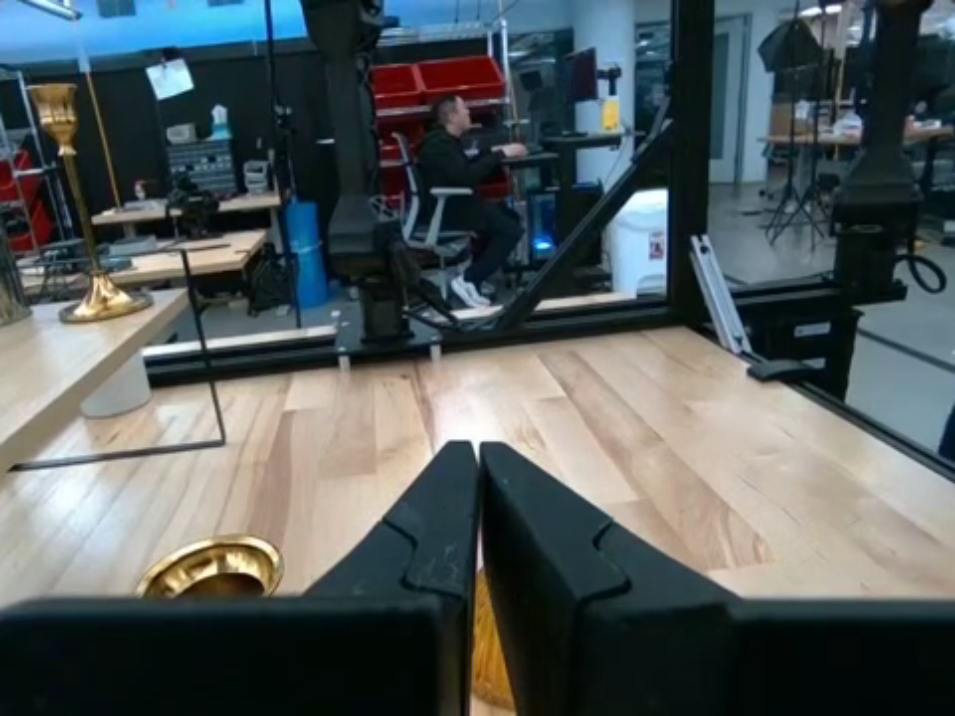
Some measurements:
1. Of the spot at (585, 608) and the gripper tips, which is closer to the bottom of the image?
the spot at (585, 608)
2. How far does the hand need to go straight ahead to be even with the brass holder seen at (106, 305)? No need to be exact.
around 36 centimetres
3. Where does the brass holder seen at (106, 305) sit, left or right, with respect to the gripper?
left
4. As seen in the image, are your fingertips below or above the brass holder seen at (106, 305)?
below
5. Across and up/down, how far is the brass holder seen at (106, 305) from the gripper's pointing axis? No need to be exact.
left: 24 centimetres; down: 6 centimetres
